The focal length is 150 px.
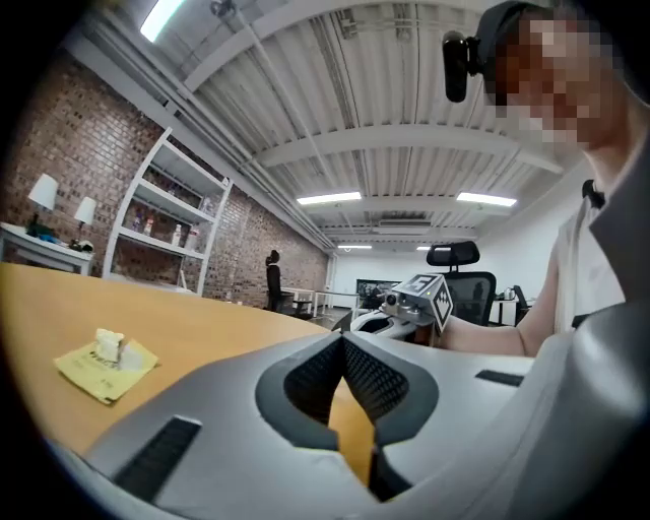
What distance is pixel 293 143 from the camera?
1.986 m

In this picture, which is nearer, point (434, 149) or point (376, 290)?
point (434, 149)

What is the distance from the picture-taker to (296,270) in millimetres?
4293

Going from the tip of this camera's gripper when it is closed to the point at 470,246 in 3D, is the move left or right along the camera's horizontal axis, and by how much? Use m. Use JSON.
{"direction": "right", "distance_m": 0.847}

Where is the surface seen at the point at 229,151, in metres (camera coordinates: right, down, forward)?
(-1.631, -1.588, 1.764)

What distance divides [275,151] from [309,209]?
1.709 m

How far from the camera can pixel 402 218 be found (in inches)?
162.16

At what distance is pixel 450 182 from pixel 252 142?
11.992 feet

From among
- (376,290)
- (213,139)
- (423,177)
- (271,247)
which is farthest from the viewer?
(376,290)

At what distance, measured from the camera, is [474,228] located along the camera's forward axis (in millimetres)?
3848

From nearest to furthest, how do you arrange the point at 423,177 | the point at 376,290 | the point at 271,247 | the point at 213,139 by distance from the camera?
the point at 213,139
the point at 423,177
the point at 271,247
the point at 376,290

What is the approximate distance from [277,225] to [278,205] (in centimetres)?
48.5

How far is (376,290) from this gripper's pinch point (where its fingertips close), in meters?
5.037

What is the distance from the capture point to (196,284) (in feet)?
5.552

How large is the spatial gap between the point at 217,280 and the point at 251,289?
75.8cm

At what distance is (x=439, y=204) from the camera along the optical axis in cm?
293.1

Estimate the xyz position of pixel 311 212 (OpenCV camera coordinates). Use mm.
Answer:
(-661, -1121, 3738)

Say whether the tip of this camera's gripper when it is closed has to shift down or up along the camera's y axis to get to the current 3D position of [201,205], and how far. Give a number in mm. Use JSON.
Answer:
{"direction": "up", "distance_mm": 767}

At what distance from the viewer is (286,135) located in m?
1.905

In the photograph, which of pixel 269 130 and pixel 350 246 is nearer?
pixel 269 130

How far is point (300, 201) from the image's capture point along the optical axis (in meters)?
2.717

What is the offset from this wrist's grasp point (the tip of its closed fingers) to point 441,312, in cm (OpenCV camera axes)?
(14.6, 2.9, 8.9)

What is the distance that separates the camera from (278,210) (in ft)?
11.190

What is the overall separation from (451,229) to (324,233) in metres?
4.076

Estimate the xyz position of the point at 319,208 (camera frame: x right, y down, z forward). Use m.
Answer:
(-0.444, -1.186, 3.628)

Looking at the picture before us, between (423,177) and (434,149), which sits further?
(423,177)

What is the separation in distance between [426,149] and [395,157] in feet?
1.658
